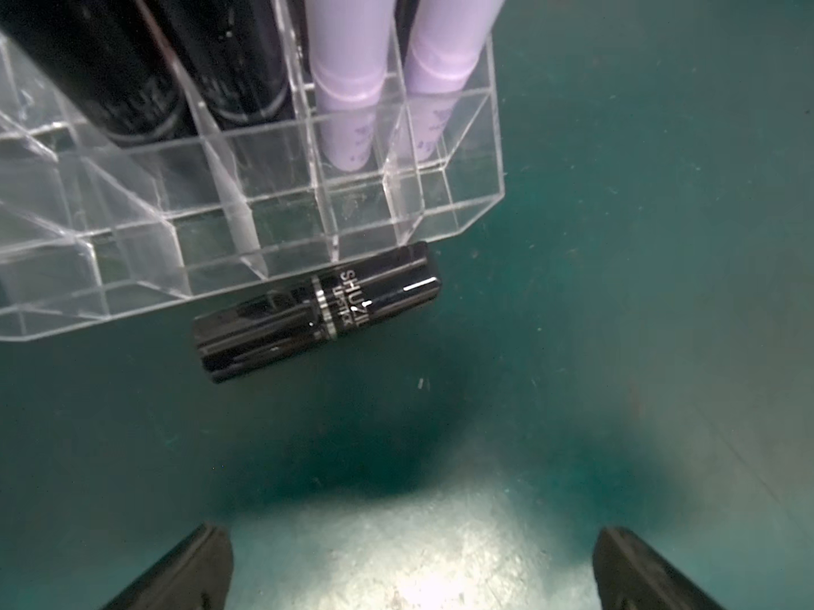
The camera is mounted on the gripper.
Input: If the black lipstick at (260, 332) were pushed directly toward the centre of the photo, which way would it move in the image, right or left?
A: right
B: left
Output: A: right
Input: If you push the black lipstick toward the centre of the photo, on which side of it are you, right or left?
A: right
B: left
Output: B: left
